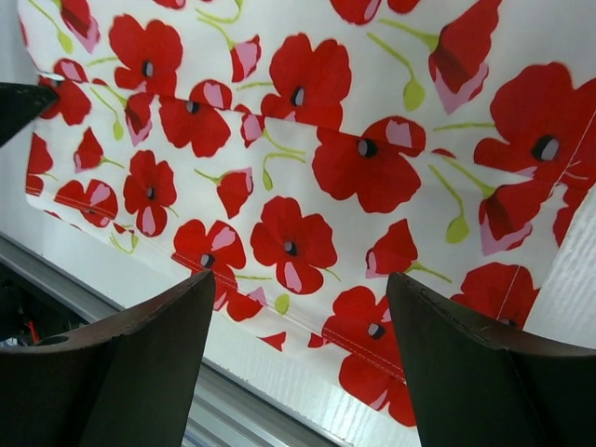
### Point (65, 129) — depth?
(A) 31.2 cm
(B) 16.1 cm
(A) 31.2 cm

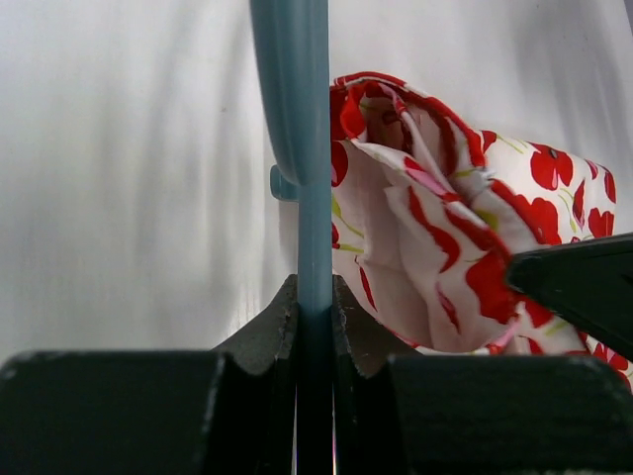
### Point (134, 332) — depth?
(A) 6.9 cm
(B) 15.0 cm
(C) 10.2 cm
(B) 15.0 cm

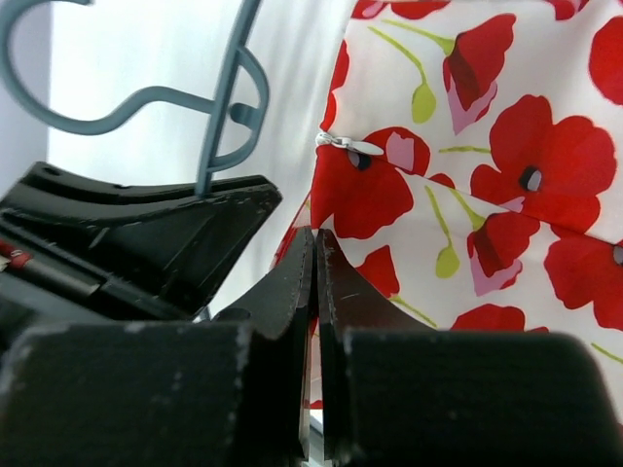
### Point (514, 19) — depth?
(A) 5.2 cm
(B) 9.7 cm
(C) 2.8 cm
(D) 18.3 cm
(D) 18.3 cm

